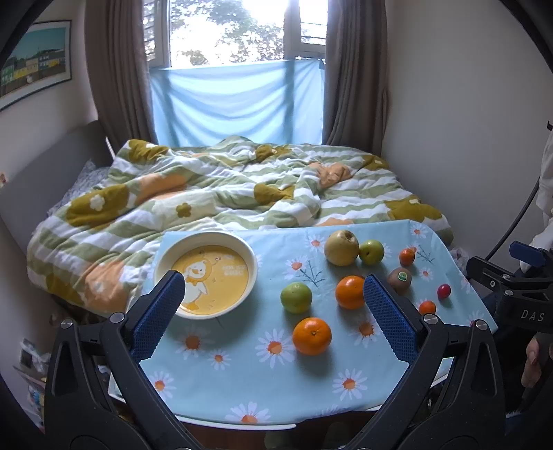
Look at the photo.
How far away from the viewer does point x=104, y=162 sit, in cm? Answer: 119.1
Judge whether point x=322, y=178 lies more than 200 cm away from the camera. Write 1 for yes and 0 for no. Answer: 0
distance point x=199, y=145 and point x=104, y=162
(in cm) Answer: 78.6
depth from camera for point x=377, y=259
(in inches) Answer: 14.8
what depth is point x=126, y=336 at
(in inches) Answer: 2.2
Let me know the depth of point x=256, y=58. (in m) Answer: 1.233
